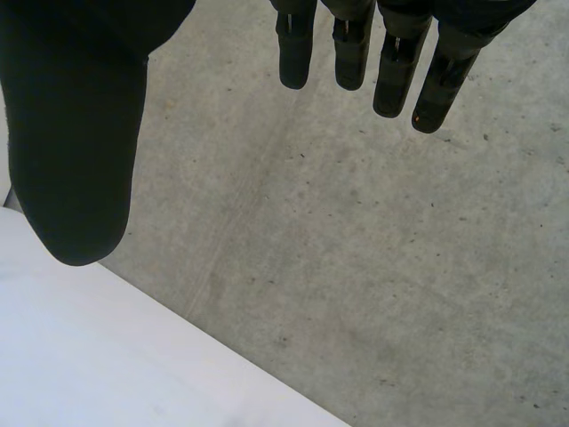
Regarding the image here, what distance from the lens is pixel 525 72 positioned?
2.062 feet

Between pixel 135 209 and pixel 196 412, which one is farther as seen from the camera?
pixel 135 209

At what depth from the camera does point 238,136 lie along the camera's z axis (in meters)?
0.75

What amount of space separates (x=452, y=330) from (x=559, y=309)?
179 millimetres

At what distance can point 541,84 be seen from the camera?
2.047 feet

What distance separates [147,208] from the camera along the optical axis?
79.7cm

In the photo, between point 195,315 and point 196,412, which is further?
point 195,315

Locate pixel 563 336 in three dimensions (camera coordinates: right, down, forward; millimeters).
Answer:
(485, 217, 597)

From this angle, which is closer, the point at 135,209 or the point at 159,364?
the point at 159,364

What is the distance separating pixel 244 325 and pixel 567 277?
60.0 cm

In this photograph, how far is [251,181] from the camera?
0.74 m

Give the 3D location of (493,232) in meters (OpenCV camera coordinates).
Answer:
(0.384, 0.040, 0.628)

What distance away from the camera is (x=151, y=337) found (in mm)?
640

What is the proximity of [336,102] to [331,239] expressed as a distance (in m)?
0.27

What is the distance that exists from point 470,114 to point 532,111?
0.10 meters

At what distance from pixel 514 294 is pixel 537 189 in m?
0.19

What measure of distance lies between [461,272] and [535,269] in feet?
0.40

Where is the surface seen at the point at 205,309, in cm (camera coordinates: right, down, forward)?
(-16.3, 21.3, 75.5)

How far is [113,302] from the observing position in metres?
0.69

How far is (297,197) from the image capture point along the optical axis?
712 millimetres

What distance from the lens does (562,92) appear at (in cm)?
61.5
